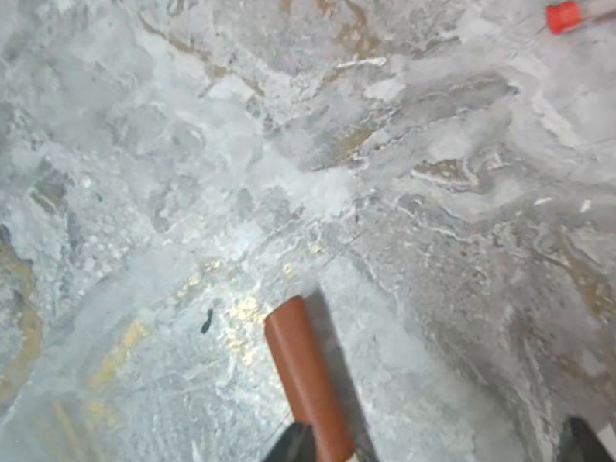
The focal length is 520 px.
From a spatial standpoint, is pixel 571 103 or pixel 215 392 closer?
pixel 571 103

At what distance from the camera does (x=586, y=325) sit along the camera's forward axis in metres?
0.134

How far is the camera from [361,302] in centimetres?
15.5

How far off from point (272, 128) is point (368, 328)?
63mm

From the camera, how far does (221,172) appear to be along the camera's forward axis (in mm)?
169

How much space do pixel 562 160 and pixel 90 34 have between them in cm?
15.4

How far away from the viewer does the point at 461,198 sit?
0.475 ft

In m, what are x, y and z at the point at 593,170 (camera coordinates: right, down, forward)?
(0.080, -0.015, 0.132)

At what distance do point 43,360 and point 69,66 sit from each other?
0.086 meters

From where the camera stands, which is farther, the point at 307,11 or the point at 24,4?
the point at 24,4

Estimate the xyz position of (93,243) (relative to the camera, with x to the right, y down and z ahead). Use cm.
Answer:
(-6.3, 0.2, 18.4)

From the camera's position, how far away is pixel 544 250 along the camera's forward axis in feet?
0.450

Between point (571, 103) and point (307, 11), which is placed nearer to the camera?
point (571, 103)

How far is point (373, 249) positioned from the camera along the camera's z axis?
15.3 cm

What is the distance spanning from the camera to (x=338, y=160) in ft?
0.515

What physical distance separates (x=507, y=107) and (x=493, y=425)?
84mm

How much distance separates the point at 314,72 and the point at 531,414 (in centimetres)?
11.2

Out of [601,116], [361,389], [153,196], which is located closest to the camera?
[601,116]

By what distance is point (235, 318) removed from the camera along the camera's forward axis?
0.168 meters

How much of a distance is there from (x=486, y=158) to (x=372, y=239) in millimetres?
40

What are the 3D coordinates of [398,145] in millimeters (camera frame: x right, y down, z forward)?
(27, -24, 151)

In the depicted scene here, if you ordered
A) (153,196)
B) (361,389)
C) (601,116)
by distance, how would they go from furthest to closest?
(153,196), (361,389), (601,116)

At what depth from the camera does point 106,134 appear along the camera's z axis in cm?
18.3
